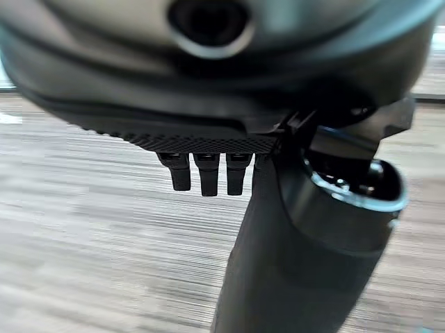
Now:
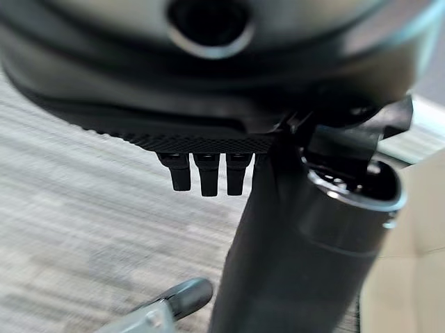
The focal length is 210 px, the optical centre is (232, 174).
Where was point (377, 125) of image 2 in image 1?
on the gripper
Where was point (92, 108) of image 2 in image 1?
on the gripper
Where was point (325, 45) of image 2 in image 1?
on the gripper
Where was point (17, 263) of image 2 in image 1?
[143, 296]
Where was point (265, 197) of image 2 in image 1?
on the gripper
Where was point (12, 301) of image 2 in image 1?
out of view
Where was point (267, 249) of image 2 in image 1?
on the gripper
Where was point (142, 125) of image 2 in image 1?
on the gripper
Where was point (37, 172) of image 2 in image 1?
[147, 207]
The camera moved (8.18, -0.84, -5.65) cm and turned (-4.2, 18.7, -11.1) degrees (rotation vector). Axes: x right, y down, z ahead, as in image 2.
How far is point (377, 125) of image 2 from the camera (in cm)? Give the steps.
In image 1: it moves with the camera, so can't triangulate
Estimated depth ≈ 6.2 cm
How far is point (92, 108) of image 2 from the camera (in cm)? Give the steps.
In image 1: it moves with the camera, so can't triangulate
Estimated depth ≈ 5.9 cm
